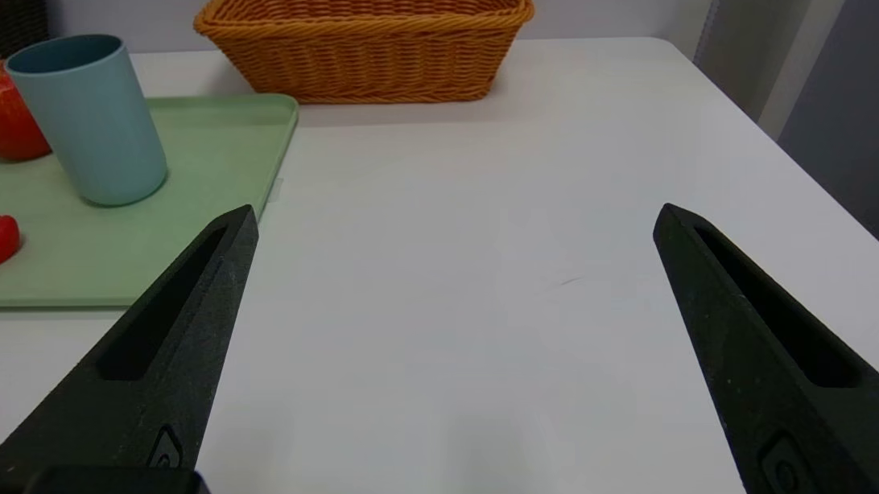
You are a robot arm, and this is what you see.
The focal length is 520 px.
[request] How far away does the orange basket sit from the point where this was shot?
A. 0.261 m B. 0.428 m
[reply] B
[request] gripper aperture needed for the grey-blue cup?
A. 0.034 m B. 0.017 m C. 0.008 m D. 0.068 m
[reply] D
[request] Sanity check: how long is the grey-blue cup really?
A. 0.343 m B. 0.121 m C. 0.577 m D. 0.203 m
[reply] B
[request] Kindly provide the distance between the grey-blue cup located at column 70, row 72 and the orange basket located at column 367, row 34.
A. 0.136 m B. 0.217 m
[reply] B
